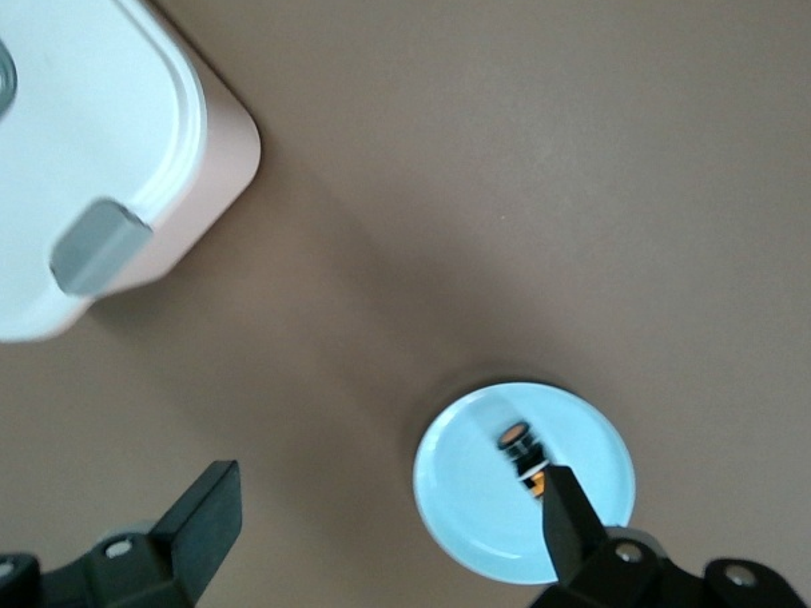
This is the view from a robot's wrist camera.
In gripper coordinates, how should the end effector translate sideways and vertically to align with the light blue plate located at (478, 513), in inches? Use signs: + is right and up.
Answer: 2, -7
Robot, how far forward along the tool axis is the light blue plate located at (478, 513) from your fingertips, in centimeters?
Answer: 28
